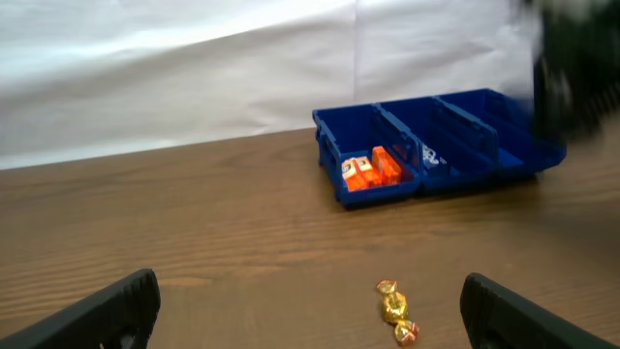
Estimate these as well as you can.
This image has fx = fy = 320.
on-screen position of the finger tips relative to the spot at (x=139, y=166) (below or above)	below
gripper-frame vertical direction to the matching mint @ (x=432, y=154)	down
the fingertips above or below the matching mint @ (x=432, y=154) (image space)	below
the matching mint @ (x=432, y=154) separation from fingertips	39.8 cm
